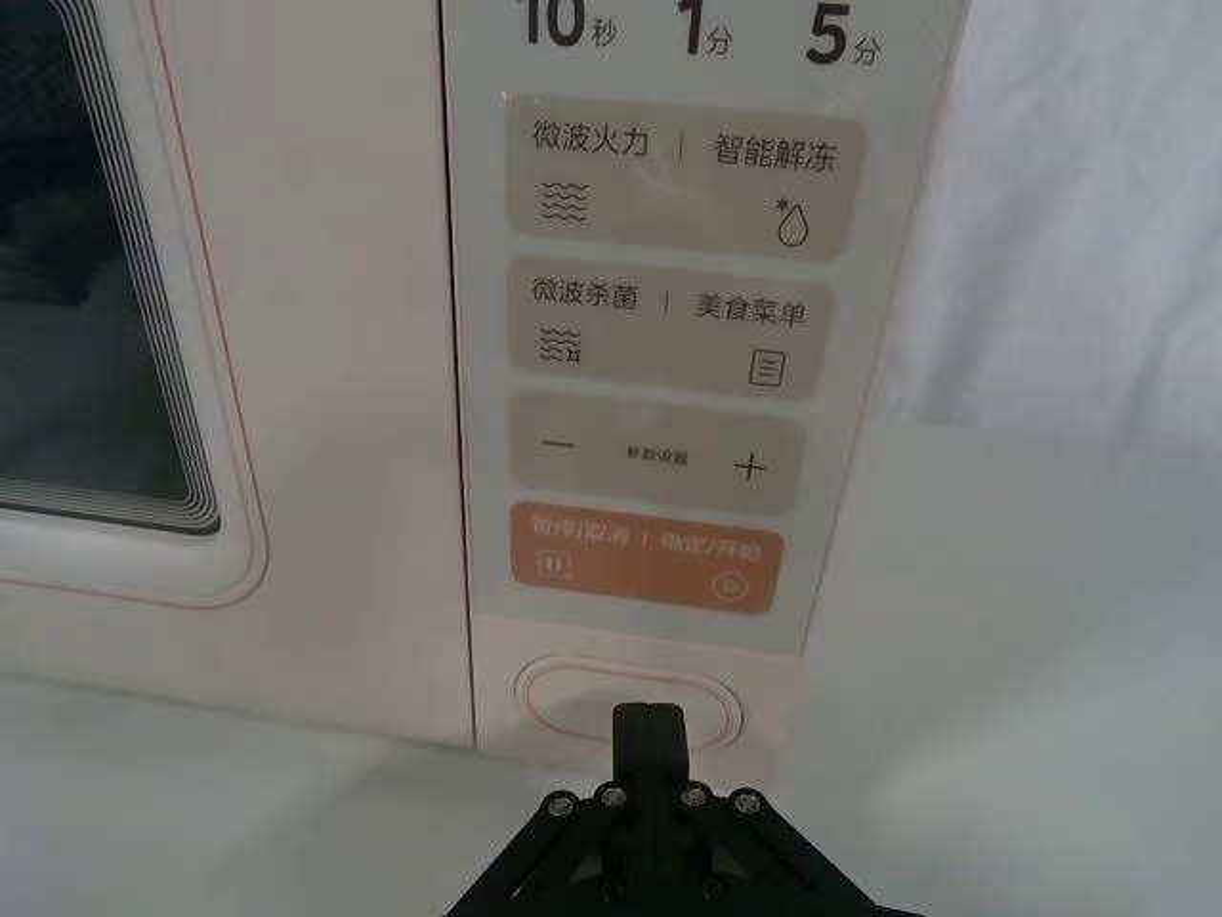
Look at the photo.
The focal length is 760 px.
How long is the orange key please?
59 mm

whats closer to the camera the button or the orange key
The orange key

